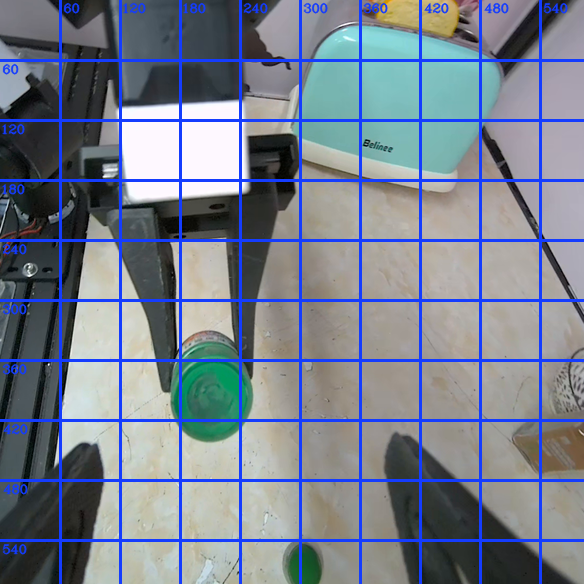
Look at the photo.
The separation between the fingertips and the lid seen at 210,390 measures 4.9 centimeters.
